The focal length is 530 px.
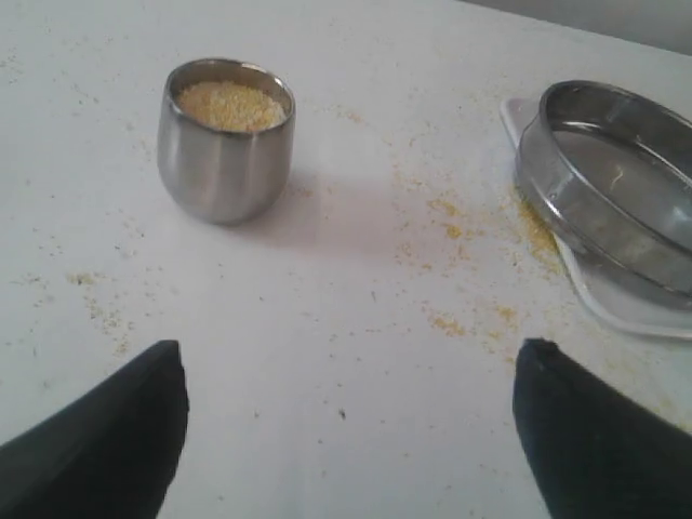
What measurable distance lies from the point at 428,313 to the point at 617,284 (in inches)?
6.03

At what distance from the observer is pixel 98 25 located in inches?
16.90

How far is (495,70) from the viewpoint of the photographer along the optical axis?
0.56m

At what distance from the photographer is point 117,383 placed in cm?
9.5

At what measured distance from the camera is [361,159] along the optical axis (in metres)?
0.39

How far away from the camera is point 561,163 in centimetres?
36.1

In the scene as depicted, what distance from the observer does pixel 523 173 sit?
399mm

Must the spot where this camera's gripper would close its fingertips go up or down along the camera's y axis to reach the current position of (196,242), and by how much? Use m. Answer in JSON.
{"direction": "up", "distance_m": 0.028}

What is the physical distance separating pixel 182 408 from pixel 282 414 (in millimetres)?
138

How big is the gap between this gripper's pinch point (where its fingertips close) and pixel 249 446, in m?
0.13

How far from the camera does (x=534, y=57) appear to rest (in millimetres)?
612

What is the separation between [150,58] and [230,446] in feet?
1.01

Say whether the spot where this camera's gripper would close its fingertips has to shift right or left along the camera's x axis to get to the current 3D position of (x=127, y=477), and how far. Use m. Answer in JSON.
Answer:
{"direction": "left", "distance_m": 0.038}

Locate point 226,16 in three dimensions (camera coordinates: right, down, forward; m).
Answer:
(-0.108, -0.200, 0.491)

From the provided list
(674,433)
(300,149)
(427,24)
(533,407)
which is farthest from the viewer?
(427,24)

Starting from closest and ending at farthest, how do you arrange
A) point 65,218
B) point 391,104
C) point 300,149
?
point 65,218
point 300,149
point 391,104

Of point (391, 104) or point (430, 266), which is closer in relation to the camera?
point (430, 266)

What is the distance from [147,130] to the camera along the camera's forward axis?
1.167 feet

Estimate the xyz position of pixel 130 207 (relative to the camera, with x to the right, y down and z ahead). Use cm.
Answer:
(-12.3, -1.6, 30.7)

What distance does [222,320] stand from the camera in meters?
0.27

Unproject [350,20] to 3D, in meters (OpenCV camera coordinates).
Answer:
(0.006, -0.223, 0.554)

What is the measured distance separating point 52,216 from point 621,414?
28.9cm

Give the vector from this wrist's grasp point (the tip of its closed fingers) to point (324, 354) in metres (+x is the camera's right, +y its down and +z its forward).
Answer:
(-0.012, 0.029, 0.153)

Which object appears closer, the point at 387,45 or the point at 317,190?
the point at 317,190

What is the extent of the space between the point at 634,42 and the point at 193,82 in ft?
2.33

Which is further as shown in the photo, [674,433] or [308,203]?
[308,203]

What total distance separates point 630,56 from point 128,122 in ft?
2.11
